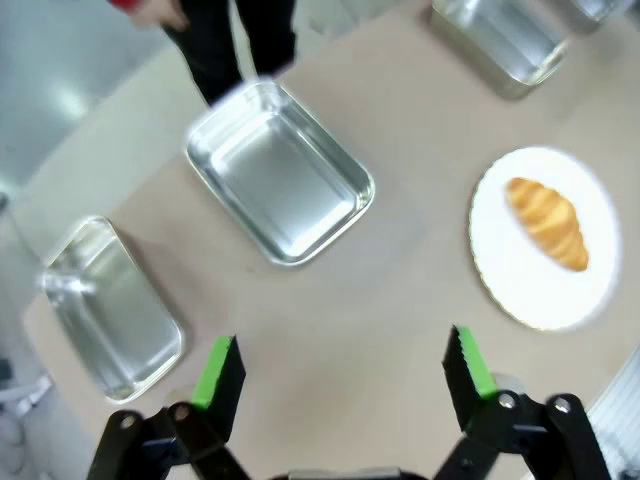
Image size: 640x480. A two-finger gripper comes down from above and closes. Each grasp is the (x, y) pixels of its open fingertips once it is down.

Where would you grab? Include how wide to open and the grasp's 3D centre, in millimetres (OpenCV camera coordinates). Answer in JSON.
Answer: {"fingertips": [[291, 144], [323, 107]], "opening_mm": 55, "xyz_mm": [-13, -129, 377]}

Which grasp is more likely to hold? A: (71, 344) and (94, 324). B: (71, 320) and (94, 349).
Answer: A

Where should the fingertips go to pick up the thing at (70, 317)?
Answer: [[126, 366], [162, 407]]

